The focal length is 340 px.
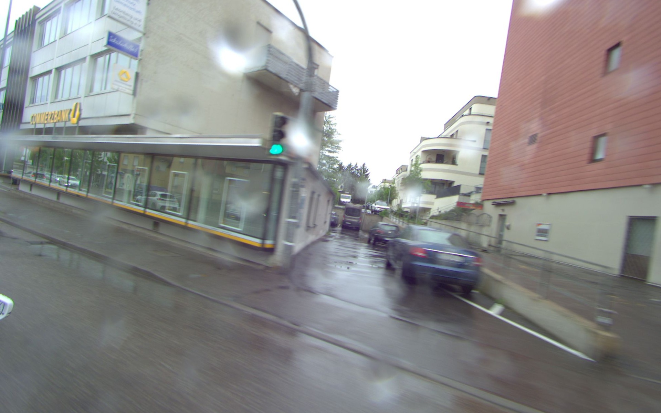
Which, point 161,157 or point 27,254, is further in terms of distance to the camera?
point 161,157

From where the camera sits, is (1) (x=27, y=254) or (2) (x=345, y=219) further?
(2) (x=345, y=219)

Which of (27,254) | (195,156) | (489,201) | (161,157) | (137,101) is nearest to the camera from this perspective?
(27,254)

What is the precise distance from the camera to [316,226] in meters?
15.9

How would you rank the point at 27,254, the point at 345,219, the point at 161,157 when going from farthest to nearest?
the point at 345,219, the point at 161,157, the point at 27,254

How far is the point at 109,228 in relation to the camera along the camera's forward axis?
38.6ft

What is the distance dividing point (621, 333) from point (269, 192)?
6.98 m

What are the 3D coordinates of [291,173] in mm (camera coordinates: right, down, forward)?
(-946, -946, 7955)

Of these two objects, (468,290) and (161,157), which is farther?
(161,157)

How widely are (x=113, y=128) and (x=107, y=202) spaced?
116 inches

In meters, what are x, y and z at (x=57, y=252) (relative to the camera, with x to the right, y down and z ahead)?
(-5.98, 0.77, 7.40)

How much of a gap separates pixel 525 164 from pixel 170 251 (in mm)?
20132

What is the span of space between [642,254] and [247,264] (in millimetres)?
13528

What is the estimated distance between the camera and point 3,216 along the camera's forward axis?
1173 cm

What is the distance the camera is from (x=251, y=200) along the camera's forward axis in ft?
32.0

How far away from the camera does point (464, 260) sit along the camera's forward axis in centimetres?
739

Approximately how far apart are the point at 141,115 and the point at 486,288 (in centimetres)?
1248

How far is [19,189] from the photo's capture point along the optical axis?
21.6m

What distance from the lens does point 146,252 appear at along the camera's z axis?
27.1 ft

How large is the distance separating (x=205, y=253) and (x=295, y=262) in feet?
7.89

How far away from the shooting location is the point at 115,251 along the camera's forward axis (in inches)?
306

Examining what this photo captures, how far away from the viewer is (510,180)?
22.3 metres

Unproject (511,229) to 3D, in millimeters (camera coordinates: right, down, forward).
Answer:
(11253, 810, 21256)
